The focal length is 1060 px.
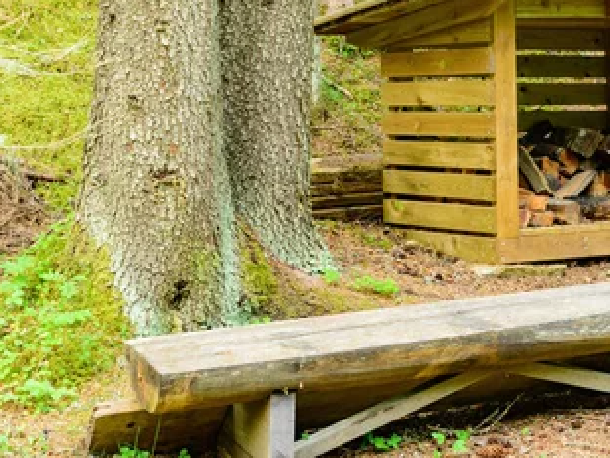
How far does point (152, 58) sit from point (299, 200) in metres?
1.30

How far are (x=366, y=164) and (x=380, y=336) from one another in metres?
4.08

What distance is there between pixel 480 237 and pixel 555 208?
2.35 feet

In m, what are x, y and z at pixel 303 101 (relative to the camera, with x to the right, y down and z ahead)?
(-0.01, -0.68, 5.68)

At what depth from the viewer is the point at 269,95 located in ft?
18.3

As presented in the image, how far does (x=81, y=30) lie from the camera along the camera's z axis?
851 centimetres

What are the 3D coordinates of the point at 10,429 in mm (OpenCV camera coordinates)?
(-1153, 790, 4333)

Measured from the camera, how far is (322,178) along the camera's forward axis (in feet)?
25.4

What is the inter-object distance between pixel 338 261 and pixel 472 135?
1369mm

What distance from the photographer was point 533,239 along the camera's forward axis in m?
6.96

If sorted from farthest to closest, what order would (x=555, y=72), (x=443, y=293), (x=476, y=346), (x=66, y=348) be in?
(x=555, y=72) → (x=443, y=293) → (x=66, y=348) → (x=476, y=346)

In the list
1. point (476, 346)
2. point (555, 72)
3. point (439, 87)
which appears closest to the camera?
point (476, 346)

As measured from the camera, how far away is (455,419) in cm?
451

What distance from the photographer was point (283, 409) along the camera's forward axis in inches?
150

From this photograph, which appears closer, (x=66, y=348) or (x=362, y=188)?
(x=66, y=348)

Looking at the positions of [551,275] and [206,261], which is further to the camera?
[551,275]

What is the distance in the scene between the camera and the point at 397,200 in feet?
25.7

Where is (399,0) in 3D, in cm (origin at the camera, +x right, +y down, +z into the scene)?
(62, -149, 691)

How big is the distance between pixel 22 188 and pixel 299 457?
10.2ft

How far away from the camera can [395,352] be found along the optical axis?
3.88m

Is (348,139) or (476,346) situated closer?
(476,346)

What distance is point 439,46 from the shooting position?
747 cm

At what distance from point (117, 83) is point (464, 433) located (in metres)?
2.16
